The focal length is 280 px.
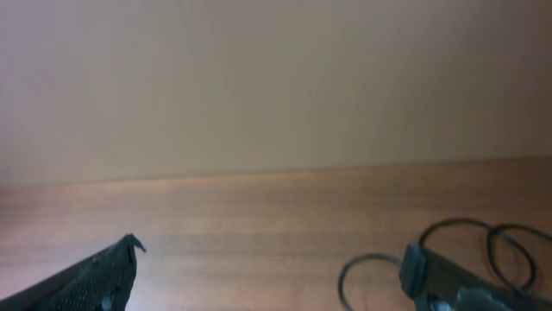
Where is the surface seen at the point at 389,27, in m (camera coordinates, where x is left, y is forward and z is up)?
(-0.204, 0.489, 0.224)

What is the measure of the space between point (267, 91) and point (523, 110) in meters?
0.52

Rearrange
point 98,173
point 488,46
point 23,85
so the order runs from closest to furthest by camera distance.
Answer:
point 488,46, point 23,85, point 98,173

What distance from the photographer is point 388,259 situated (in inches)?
18.59

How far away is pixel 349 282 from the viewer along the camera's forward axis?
0.45m

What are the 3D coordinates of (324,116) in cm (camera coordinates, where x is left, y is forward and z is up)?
(-11.1, 60.1, 8.3)

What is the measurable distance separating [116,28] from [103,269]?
58.2 centimetres

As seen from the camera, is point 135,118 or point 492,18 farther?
point 135,118

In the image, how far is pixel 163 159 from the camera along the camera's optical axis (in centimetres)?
70.8

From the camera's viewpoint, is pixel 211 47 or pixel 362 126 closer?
pixel 211 47

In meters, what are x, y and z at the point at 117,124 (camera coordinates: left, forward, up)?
(0.366, 0.656, 0.071)

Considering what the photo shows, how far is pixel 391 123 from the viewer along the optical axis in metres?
0.60

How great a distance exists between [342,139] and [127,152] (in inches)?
20.93

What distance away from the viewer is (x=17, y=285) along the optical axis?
53.9 centimetres

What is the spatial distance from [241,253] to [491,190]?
1.681 ft

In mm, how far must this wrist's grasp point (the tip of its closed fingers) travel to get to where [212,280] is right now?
449

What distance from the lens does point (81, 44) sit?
0.55 m

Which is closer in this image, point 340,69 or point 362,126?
point 340,69

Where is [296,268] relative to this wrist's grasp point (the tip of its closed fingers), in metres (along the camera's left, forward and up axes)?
(-0.040, 0.390, -0.162)

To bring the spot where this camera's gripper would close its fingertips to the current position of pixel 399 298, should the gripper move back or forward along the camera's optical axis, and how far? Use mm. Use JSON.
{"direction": "forward", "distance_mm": 326}

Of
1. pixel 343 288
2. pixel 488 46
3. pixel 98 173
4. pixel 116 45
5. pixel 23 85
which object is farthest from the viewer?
pixel 98 173

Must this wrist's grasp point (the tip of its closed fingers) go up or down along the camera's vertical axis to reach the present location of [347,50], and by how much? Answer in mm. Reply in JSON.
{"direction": "up", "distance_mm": 228}

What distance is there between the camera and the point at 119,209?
0.67 meters

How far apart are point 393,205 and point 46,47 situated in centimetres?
77.1

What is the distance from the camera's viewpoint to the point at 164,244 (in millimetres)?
568

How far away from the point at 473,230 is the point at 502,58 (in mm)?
315

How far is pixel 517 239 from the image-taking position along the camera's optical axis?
46.6 centimetres
